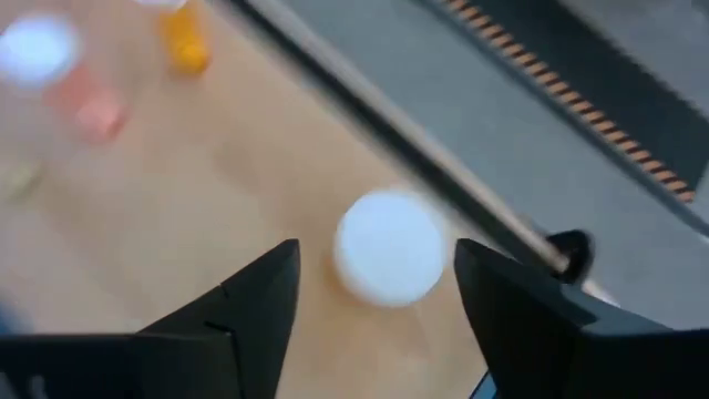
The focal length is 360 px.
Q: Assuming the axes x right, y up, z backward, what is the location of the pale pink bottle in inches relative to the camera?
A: [-4.9, 2.1, -5.7]
